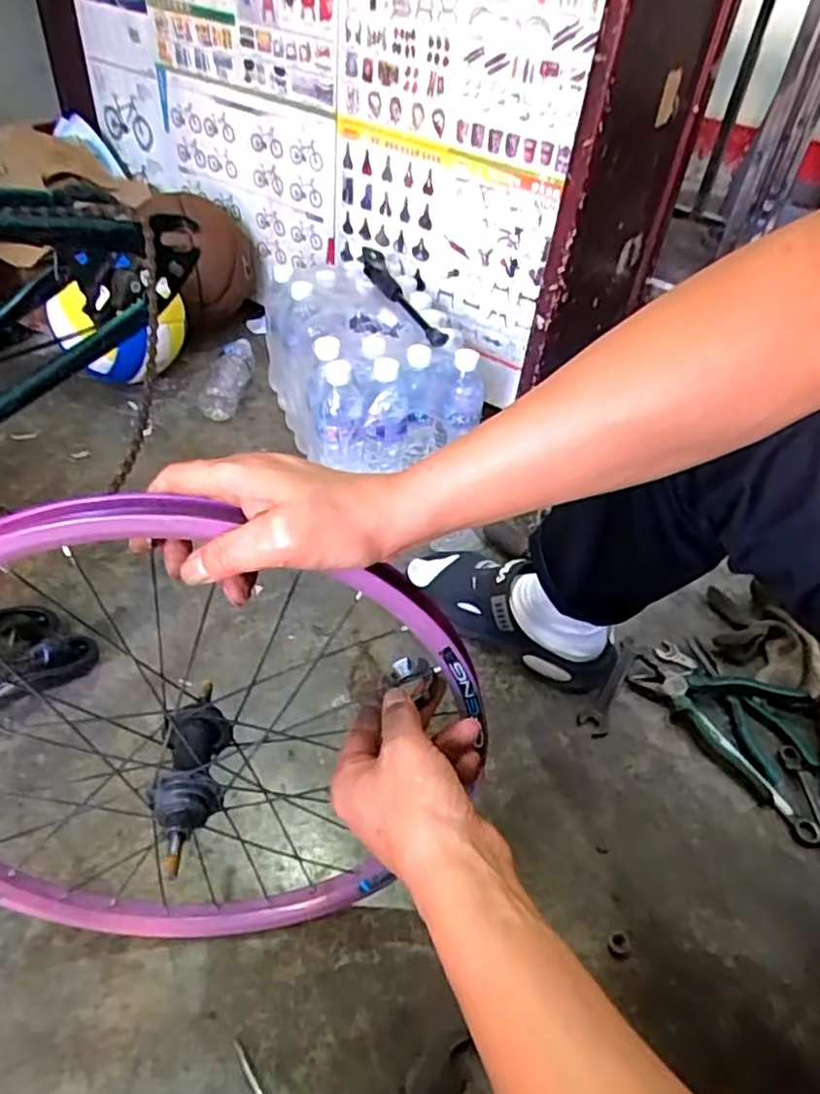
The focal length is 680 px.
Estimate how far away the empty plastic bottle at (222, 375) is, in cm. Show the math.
Edges: (246, 339), (210, 420)
Actual size ≈ 15.3 cm
Apparent size = √((246 − 210)² + (420 − 339)²) = 89 px
Depth = focal length × actual size ÷ apparent size = 680 × 15.3 ÷ 89 = 116.9 cm
